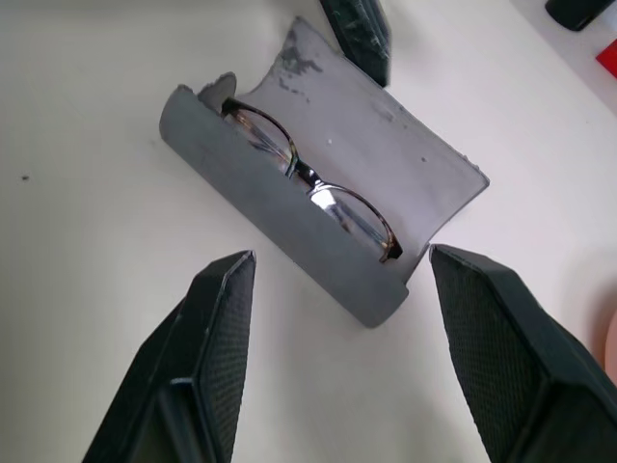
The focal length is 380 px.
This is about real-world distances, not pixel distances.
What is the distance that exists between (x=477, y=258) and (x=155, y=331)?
0.067 m

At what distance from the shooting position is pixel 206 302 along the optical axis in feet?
0.229

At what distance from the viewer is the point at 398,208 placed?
0.239 metres

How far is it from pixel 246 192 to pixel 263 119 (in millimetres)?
60

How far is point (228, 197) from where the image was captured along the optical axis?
0.656 feet

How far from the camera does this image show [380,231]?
200mm

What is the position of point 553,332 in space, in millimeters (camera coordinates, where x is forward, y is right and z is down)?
(61, 41, 16)

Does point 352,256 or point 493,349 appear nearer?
point 493,349

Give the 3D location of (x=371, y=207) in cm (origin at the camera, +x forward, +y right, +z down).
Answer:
(21.4, 3.8, -1.3)

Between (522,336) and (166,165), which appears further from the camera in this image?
(166,165)

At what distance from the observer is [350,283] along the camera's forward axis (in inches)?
7.32

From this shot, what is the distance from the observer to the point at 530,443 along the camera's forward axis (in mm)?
61

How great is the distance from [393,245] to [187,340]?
156mm

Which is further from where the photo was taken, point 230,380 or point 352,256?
point 352,256

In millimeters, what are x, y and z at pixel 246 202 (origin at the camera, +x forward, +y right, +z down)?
(196, -30, -15)

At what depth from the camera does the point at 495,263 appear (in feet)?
0.258

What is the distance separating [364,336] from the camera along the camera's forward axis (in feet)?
0.622

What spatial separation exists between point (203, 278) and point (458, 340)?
2.26 inches

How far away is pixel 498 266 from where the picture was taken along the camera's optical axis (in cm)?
7.7

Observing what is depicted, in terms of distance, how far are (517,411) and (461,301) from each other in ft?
0.083
